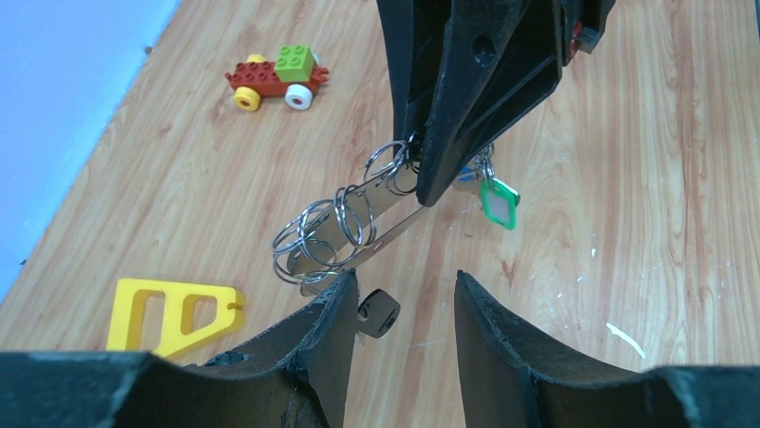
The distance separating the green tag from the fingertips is 103 mm.
